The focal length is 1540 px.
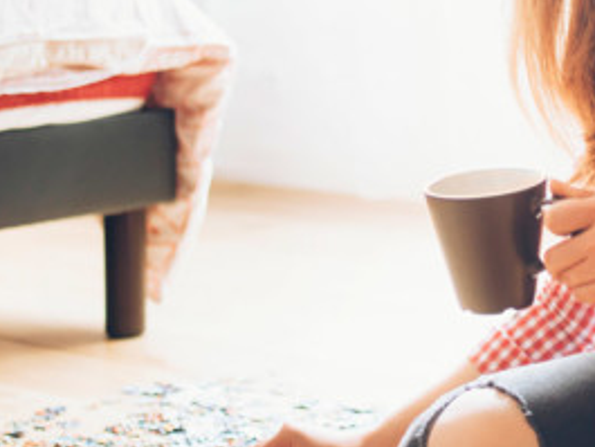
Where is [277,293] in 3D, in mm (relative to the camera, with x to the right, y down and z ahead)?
(-36, 128, 2825)

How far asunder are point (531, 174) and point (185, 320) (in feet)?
4.51

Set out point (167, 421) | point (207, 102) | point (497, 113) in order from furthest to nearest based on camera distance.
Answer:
point (497, 113) > point (207, 102) > point (167, 421)

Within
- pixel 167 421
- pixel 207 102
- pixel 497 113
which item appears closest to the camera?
pixel 167 421

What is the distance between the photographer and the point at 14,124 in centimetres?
229

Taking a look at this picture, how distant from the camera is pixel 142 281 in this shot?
2.53 m

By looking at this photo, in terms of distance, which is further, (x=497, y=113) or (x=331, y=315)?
(x=497, y=113)

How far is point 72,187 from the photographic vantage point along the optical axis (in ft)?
7.71

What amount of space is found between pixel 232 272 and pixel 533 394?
1652 mm

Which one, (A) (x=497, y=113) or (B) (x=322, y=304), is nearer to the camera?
(B) (x=322, y=304)

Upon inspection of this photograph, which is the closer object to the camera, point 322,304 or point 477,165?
point 322,304

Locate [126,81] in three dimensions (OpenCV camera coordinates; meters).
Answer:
(-0.26, -0.22, 2.41)

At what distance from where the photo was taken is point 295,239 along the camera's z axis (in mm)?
3356

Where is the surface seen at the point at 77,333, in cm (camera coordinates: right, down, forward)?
(-36, 18, 256)

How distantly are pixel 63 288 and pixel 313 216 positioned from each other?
0.88 metres

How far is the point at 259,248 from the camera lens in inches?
128

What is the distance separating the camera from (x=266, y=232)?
3431 mm

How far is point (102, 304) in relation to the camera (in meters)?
2.78

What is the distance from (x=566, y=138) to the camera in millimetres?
1566

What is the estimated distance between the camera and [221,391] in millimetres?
2186

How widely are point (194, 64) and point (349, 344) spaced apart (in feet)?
1.66

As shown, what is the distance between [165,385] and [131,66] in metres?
0.49

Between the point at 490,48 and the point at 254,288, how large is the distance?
1063 mm
